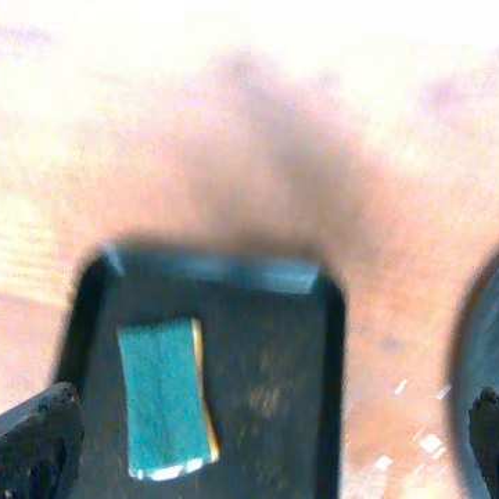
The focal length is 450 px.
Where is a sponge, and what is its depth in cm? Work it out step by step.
Position in the image: (164, 397)
Edge pixels: (127, 405), (204, 395)
Apparent size = √((204 - 127)² + (405 - 395)²) = 78 px
Actual size ≈ 5.0 cm
Depth = focal length · actual size / apparent size = 450 · 5.0 / 78 = 28.8 cm
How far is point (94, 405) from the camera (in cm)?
31.5
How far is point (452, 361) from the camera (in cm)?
34.8
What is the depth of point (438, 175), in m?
0.41
